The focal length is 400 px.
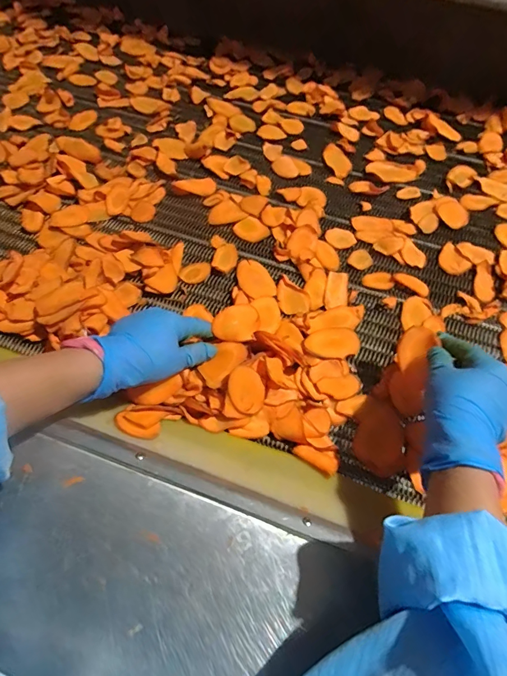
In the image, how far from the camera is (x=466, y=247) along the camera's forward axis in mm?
569

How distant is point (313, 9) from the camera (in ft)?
2.737

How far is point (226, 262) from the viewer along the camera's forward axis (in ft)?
1.788

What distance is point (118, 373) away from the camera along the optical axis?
13.92 inches

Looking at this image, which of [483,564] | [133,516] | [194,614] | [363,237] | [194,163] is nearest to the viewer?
[483,564]

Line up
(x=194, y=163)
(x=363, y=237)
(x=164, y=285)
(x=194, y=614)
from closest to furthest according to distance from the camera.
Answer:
(x=194, y=614) → (x=164, y=285) → (x=363, y=237) → (x=194, y=163)

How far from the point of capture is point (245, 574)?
1.058 feet

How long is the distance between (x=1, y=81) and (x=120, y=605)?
0.925 metres

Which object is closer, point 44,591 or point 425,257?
point 44,591

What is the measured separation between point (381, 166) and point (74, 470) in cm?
62.3

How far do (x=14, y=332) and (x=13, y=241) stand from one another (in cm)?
16.1

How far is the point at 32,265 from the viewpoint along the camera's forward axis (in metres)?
0.529

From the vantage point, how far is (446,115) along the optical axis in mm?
760

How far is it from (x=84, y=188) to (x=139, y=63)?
36.7 centimetres

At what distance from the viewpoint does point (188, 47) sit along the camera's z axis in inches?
33.34

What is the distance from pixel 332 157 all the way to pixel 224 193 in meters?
0.200

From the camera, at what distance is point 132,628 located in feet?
0.988

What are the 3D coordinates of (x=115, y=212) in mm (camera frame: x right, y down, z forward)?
(-203, -185, 585)

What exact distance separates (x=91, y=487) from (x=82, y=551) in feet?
0.163

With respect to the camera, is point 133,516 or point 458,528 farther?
point 133,516

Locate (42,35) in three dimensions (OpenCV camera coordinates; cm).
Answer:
(-44.6, -64.1, 84.3)

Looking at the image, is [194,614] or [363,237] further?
[363,237]

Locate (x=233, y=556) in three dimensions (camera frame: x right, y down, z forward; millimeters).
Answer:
(-17, 181, 329)
